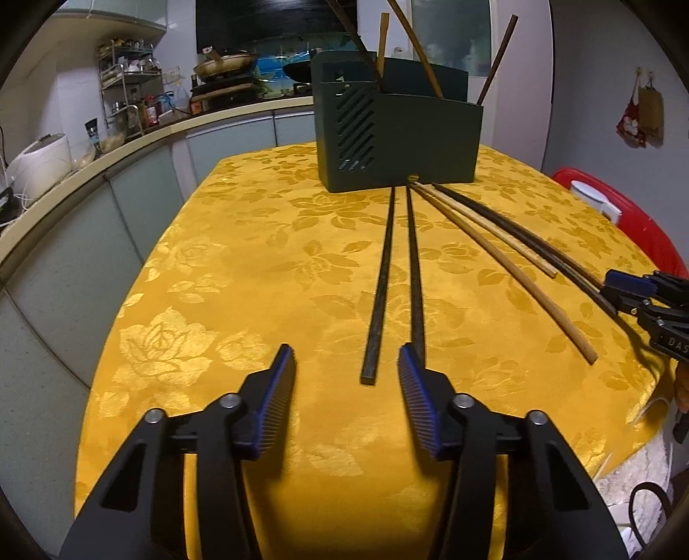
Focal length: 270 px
How far off is the point at x=253, y=302 from whoever took this picture, in inches? Return JSON.
=> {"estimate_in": 6}
Where along the depth axis is the point at x=373, y=397, counting from the camera, in inches? Return JSON.
=> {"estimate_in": 4}
distance camera the point at x=298, y=367
Give it in inches. Return JSON.
=> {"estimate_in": 5}
Need to know if the point at x=368, y=99 is further from the camera than the point at x=131, y=160. Return JSON.
=> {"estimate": false}
